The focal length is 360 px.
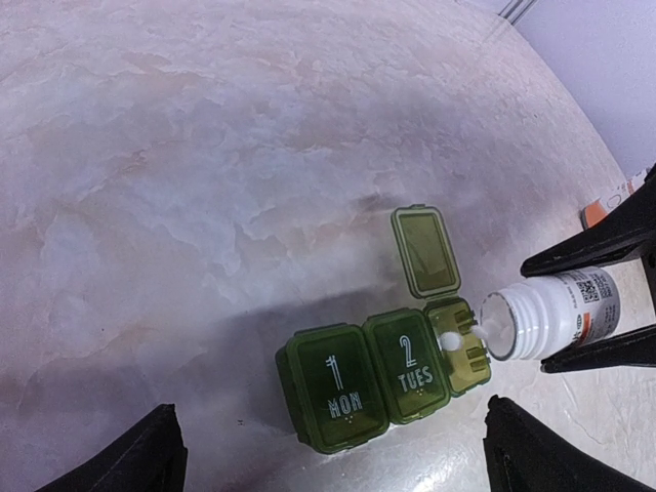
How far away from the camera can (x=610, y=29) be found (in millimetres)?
452

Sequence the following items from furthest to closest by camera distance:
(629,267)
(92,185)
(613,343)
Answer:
(629,267)
(92,185)
(613,343)

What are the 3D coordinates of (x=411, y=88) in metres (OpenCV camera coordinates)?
(0.062, -0.120, 0.253)

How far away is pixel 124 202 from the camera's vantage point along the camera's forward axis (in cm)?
13.0

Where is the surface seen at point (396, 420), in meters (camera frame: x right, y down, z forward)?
(0.023, 0.060, 0.113)

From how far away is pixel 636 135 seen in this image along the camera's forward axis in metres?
0.487

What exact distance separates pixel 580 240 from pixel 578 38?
69.8 centimetres

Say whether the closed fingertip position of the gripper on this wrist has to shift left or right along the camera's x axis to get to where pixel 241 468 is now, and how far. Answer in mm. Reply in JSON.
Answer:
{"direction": "left", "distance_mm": 32}

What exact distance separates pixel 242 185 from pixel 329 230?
1.75 inches

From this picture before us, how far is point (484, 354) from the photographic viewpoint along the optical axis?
141mm

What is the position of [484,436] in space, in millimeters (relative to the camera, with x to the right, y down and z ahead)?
(77, 94, 152)

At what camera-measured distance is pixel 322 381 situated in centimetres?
10.9

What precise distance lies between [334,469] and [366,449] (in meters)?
0.016

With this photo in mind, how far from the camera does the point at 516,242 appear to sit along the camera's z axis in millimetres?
225

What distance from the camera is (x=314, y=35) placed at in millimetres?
234

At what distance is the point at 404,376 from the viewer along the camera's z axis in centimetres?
12.1

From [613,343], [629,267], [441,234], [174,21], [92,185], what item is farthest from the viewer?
[629,267]

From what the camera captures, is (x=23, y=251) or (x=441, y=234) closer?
(x=23, y=251)

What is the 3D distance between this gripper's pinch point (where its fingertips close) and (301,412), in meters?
0.015

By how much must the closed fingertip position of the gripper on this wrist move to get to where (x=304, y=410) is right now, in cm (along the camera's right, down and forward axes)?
(-0.9, 0.0, 1.0)

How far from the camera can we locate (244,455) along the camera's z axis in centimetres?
11.0

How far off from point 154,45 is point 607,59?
2.443 ft

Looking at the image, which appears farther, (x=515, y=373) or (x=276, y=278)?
(x=515, y=373)

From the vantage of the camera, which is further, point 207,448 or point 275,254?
point 275,254

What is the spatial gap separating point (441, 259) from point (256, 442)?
4.26 inches

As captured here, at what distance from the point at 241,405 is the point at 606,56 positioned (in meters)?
0.790

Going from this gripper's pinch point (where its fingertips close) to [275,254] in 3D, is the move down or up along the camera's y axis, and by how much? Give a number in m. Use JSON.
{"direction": "up", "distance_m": 0.047}
